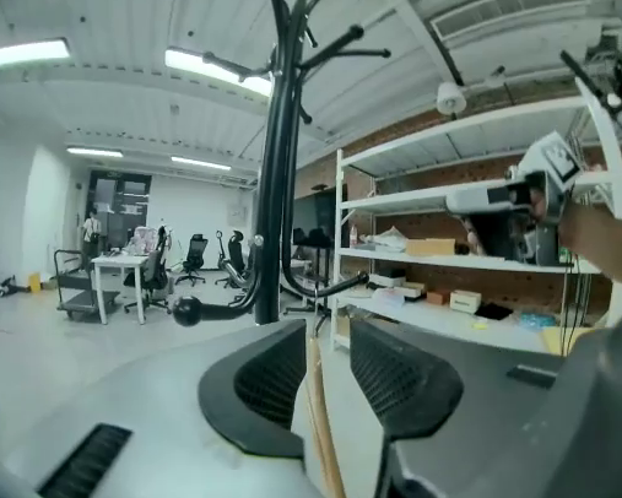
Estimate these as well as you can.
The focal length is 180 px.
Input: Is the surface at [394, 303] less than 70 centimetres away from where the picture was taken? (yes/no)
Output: no
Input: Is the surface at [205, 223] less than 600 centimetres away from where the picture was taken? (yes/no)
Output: yes
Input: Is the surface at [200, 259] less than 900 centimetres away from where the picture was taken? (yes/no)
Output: yes
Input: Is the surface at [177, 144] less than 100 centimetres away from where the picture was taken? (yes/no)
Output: no
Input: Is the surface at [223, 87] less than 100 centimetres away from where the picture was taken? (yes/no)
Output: no
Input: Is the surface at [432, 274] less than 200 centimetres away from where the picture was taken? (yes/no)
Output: yes
